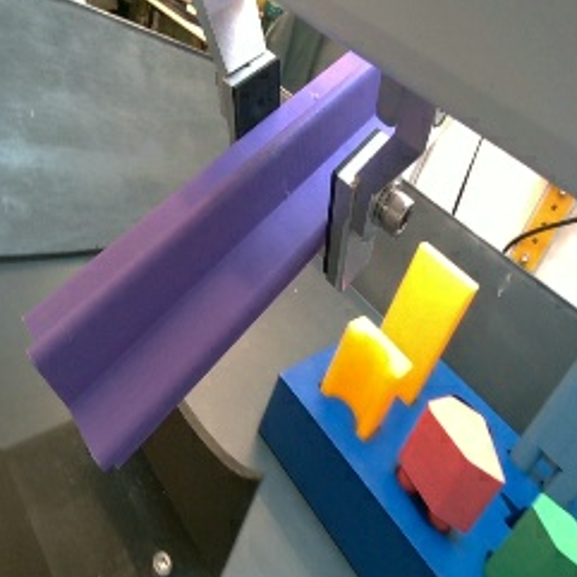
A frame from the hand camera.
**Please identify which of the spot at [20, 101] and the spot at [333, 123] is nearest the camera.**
the spot at [333, 123]

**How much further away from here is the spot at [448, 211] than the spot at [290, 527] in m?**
0.328 m

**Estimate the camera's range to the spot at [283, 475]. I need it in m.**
0.299 m

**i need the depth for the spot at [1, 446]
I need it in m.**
0.221 m

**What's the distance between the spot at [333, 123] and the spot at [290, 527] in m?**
0.220 m

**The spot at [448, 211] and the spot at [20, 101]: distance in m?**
0.569 m

